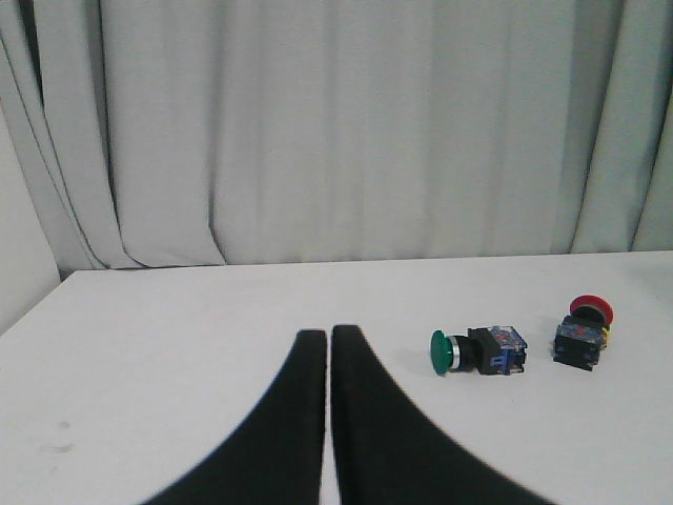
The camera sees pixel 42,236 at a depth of 67 cm.
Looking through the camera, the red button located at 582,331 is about 47 cm away.
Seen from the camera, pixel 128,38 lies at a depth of 55 cm.
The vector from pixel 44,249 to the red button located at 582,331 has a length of 64 cm.
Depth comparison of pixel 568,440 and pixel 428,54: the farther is pixel 428,54.
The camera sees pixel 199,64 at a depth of 57 cm.
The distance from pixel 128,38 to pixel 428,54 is 33 cm.
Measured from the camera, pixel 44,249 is 67 cm away.
